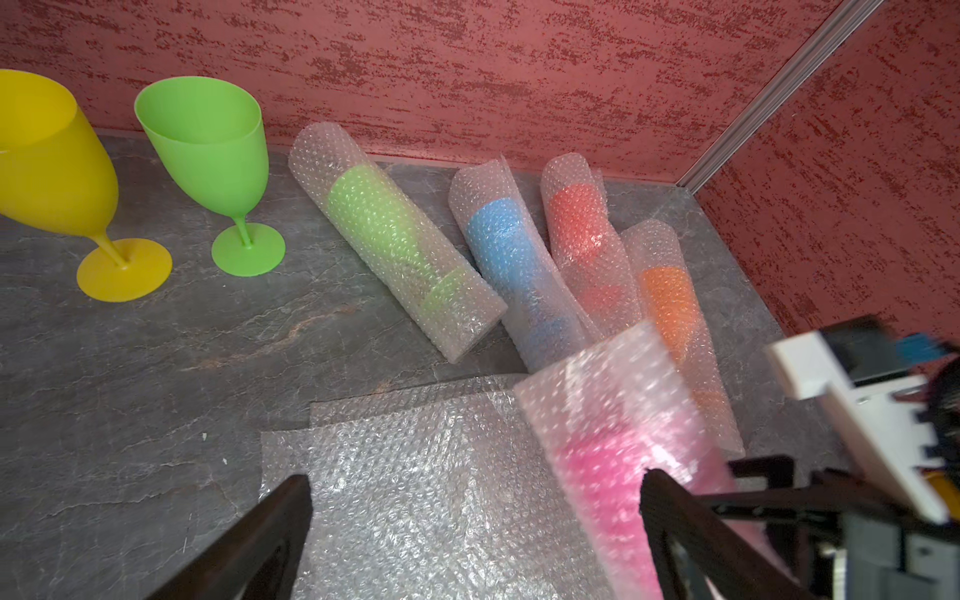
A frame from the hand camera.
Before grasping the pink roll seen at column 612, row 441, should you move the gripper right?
yes
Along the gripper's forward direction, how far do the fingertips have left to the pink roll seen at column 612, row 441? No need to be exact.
approximately 0.09 m
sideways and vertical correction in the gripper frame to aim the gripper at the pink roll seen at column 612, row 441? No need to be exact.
0.09 m to the right, 0.09 m down
